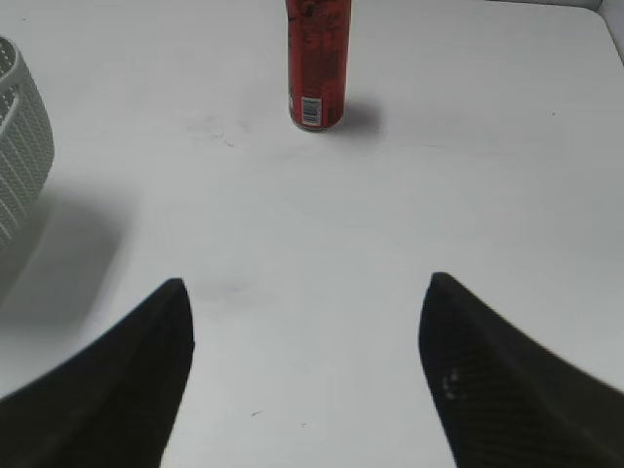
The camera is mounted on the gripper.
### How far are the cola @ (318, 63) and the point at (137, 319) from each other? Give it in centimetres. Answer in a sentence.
The distance of the cola @ (318, 63) from the point at (137, 319) is about 35.2 cm.

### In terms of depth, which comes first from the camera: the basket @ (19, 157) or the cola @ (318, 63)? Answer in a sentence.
In this photo, of the basket @ (19, 157) and the cola @ (318, 63), the one closer to the camera is the basket.

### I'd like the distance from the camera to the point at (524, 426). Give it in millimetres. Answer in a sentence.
From where the picture was taken, the point at (524, 426) is about 71 mm away.

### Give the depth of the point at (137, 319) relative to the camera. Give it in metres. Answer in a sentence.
The estimated depth of the point at (137, 319) from the camera is 0.096 m.

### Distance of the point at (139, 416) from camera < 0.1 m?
yep

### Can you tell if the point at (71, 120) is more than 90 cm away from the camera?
nope

